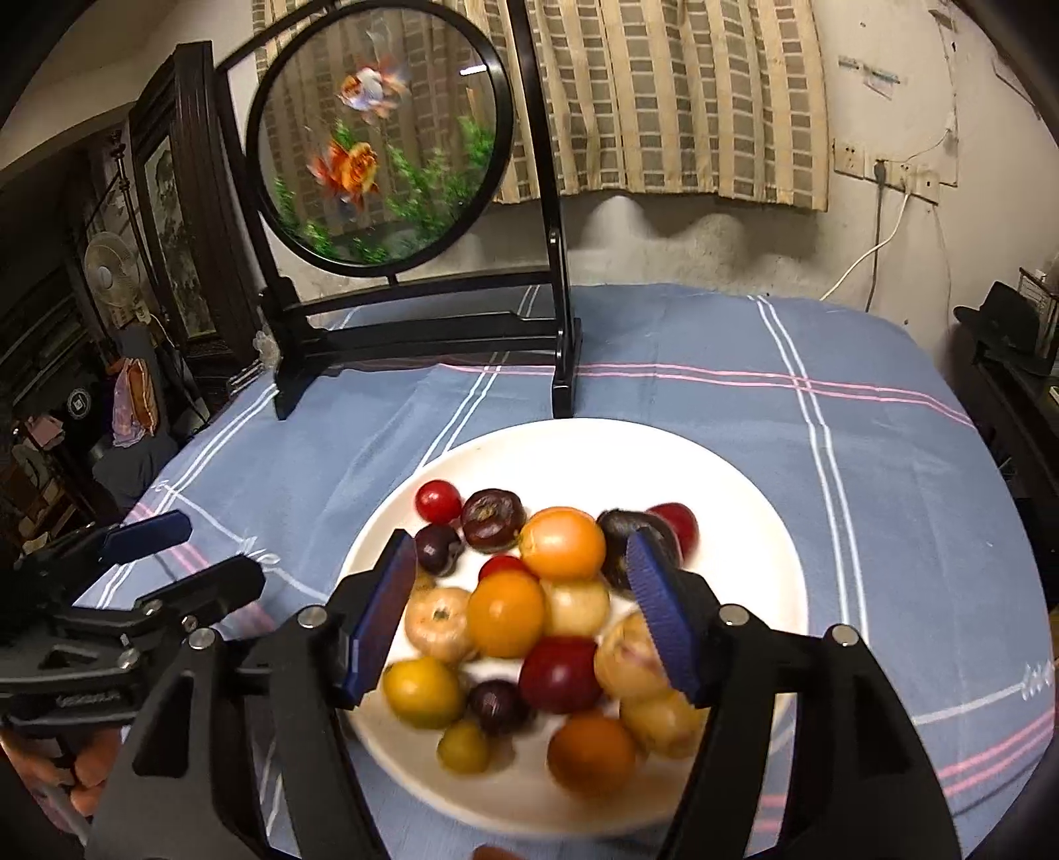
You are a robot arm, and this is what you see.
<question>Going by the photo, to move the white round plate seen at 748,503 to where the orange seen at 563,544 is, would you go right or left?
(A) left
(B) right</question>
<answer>A</answer>
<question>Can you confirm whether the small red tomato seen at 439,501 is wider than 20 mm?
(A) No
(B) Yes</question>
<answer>B</answer>
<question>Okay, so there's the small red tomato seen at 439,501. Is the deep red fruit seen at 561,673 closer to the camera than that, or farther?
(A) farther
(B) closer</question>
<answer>B</answer>
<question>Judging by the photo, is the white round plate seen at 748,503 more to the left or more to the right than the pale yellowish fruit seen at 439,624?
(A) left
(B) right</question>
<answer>B</answer>
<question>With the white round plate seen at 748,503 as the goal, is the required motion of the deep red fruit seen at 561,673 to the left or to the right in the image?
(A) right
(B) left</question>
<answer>A</answer>
